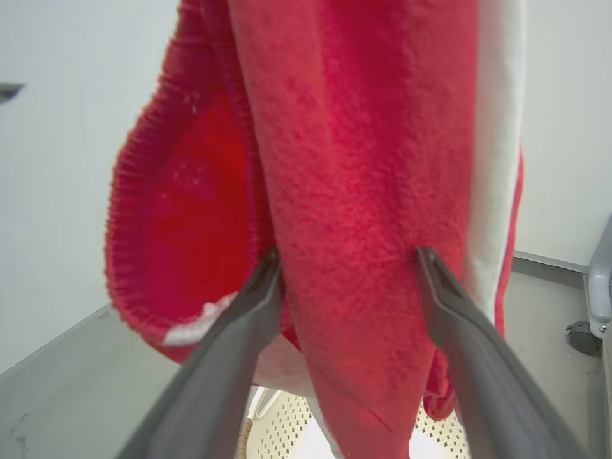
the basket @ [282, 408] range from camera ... 46.3 centimetres
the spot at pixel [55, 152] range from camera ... 60.0 centimetres
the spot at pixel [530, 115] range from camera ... 57.3 centimetres
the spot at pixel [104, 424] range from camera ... 59.0 centimetres
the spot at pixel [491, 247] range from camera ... 10.8 centimetres
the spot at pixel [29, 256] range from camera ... 60.9 centimetres
